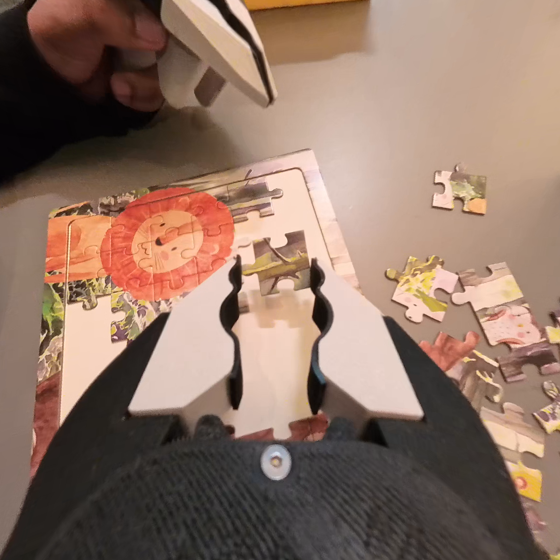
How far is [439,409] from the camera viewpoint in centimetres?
6.3

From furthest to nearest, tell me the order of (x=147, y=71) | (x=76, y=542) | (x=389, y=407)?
(x=147, y=71) > (x=389, y=407) > (x=76, y=542)

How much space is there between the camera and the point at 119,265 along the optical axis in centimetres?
18.7

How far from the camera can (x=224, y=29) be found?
132mm

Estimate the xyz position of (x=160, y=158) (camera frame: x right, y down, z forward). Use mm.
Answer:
(-101, -102, 217)

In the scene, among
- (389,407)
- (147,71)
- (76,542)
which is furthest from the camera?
(147,71)

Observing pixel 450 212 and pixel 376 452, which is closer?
pixel 376 452

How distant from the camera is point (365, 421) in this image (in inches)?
2.49

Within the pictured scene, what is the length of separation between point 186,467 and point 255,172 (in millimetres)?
199

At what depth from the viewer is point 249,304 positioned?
0.563 ft

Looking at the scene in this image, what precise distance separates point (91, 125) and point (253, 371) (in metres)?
0.244

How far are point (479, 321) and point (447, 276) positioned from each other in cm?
3.2

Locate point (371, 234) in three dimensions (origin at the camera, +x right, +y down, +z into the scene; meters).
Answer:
(0.064, -0.032, 0.182)

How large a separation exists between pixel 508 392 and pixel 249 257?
0.568 ft

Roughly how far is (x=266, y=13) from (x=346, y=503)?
1.276 ft

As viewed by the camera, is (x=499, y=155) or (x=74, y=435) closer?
(x=74, y=435)

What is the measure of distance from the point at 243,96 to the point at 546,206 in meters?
0.249

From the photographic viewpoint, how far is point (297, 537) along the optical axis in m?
0.041

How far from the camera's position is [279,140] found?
0.215 metres

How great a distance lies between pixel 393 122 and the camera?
0.698 feet

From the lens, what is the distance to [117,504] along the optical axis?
44 millimetres

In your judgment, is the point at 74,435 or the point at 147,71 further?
the point at 147,71

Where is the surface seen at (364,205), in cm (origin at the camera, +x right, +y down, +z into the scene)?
(6.1, -5.5, 19.0)
